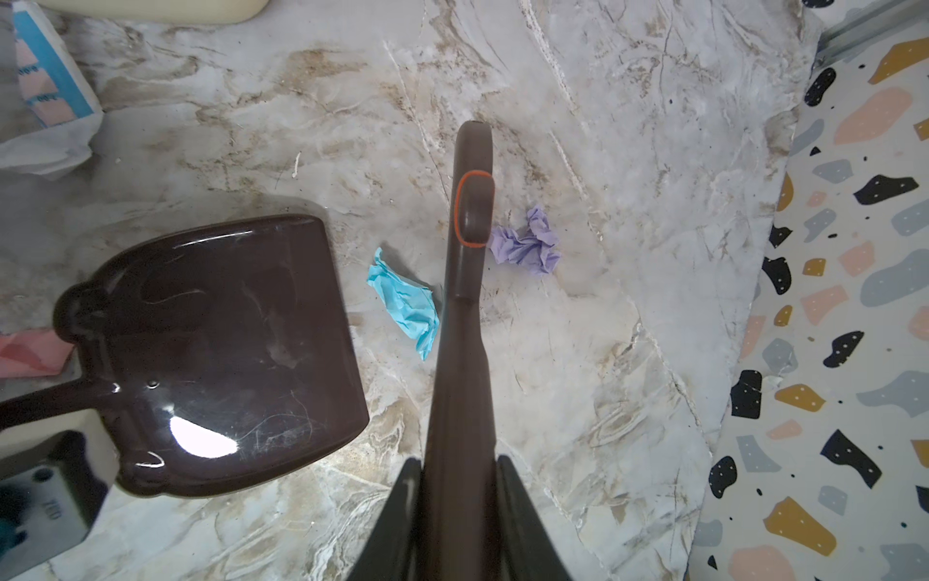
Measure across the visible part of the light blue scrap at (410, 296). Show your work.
Physical size ≈ 3.5 cm
Opposite edges: (388, 313), (424, 287)
Apparent size = √((424 − 388)² + (313 − 287)²) = 44 px
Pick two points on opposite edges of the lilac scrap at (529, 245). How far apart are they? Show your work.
Physical size ≈ 5.3 cm
Opposite edges: (497, 262), (554, 233)
Apparent size = √((554 − 497)² + (262 − 233)²) = 64 px
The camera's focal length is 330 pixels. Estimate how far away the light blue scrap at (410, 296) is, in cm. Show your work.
Distance = focal length × physical size ÷ apparent size = 330 × 3.5 ÷ 44 = 26.2 cm
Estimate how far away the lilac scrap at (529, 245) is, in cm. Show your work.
Distance = focal length × physical size ÷ apparent size = 330 × 5.3 ÷ 64 = 27.3 cm
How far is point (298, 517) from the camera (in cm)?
25.3
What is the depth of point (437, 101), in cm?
27.7
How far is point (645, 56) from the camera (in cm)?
33.1
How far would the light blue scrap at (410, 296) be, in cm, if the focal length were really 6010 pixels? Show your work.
Distance = focal length × physical size ÷ apparent size = 6010 × 3.5 ÷ 44 = 478.1 cm
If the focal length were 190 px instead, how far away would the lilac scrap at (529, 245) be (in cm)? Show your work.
Distance = focal length × physical size ÷ apparent size = 190 × 5.3 ÷ 64 = 15.7 cm
